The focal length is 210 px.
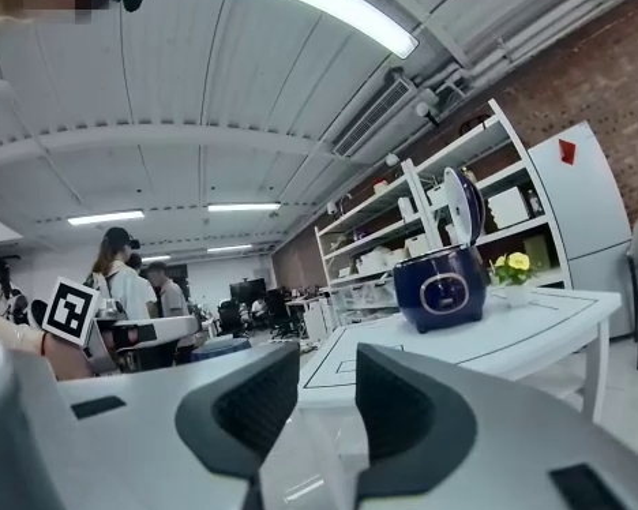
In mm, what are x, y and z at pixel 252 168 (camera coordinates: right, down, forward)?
(-986, -1274, 2820)

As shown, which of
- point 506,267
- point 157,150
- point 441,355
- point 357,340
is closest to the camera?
point 441,355

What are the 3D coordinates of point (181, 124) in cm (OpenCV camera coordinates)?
(-143.3, -132.8, 167.7)

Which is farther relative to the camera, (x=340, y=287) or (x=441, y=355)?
(x=340, y=287)

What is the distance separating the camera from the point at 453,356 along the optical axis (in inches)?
13.80

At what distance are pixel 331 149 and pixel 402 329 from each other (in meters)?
2.623

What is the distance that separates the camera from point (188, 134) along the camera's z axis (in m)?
1.720

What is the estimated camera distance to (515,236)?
1.507 meters

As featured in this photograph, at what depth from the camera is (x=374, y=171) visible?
293.3 cm

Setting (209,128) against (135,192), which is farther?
(135,192)

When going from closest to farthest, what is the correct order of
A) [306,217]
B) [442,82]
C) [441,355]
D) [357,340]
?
1. [441,355]
2. [357,340]
3. [442,82]
4. [306,217]

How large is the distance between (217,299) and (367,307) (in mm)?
4811

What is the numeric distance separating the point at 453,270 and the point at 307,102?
7.256 feet

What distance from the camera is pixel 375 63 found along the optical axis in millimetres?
1471

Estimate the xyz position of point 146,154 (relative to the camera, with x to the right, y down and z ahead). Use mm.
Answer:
(-2053, -1155, 1865)

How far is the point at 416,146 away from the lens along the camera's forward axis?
90.93 inches

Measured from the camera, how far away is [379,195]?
2.244 metres

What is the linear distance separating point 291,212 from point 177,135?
10.297ft

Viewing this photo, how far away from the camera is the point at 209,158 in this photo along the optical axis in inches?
92.02

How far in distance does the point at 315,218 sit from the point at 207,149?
9.048 feet

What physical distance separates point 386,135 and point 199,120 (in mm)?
2131

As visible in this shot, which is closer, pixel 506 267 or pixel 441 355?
pixel 441 355

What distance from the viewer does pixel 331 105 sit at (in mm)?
1969
